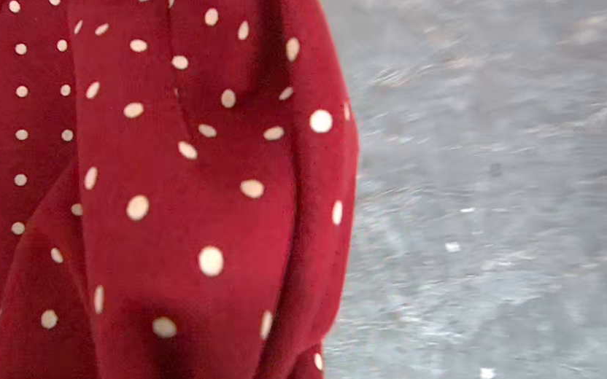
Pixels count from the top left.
- camera to the spot at pixel <424, 116> distance pls
Answer in cm.
- About 36.5 cm
- What's the spatial distance between the spot at pixel <370, 146> and the spot at pixel <578, 69>, in cm?
- About 19.2 cm
- Say the depth of the spot at pixel <434, 45>. Answer in cm.
- About 38.3 cm
- Tell me if the spot at pixel <546, 209> is beyond 30 cm from the camera. Answer yes or no.
- Yes
